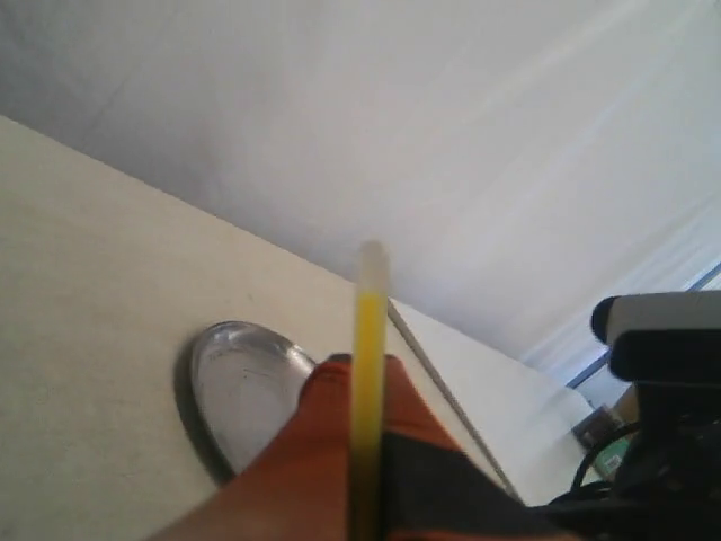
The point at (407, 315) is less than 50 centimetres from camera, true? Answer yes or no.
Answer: No
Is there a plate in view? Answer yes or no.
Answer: Yes
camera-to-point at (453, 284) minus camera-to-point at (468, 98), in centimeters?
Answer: by 42.3 centimetres
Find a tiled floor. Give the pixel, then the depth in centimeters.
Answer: No tiled floor in view, so I can't say.
